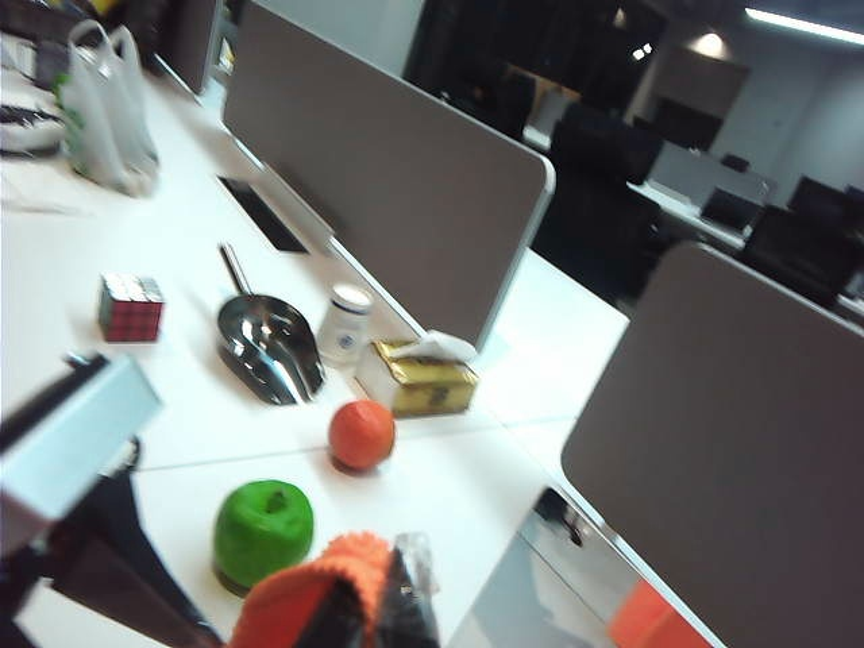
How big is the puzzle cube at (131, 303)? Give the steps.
Real span ~ 7.9 cm
Edge pixels: (127, 341), (134, 275)
Span in pixels = sqrt((134 - 127)**2 + (341 - 275)**2) = 66 px
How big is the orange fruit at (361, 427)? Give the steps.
Real span ~ 7.2 cm
Edge pixels: (361, 400), (361, 469)
Span in pixels = 469 - 400 = 69 px
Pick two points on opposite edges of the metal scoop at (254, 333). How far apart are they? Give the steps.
Real span ~ 11.0 cm
Edge pixels: (226, 362), (285, 303)
Span in pixels = sqrt((285 - 226)**2 + (362 - 303)**2) = 83 px
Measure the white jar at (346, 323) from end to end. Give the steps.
Real span ~ 11.1 cm
Edge pixels: (333, 364), (358, 287)
Span in pixels = sqrt((358 - 333)**2 + (364 - 287)**2) = 81 px
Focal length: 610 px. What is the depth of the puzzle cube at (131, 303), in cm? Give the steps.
Depth = focal length * real span / span in pixels = 610 * 7.9 / 66 = 73.0 cm
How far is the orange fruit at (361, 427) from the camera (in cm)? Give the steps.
Depth = focal length * real span / span in pixels = 610 * 7.2 / 69 = 63.7 cm
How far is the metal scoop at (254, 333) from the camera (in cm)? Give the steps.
Depth = focal length * real span / span in pixels = 610 * 11.0 / 83 = 80.8 cm
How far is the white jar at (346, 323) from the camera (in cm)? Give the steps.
Depth = focal length * real span / span in pixels = 610 * 11.1 / 81 = 83.6 cm
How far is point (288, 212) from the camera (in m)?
1.297
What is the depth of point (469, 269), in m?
0.905
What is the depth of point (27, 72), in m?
1.490
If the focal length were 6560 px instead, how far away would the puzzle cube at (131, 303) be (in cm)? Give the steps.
Depth = focal length * real span / span in pixels = 6560 * 7.9 / 66 = 785.2 cm
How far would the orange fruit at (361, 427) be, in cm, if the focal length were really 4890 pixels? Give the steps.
Depth = focal length * real span / span in pixels = 4890 * 7.2 / 69 = 510.3 cm
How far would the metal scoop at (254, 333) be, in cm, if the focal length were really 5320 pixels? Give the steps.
Depth = focal length * real span / span in pixels = 5320 * 11.0 / 83 = 705.1 cm
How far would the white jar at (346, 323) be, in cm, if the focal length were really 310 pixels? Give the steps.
Depth = focal length * real span / span in pixels = 310 * 11.1 / 81 = 42.5 cm
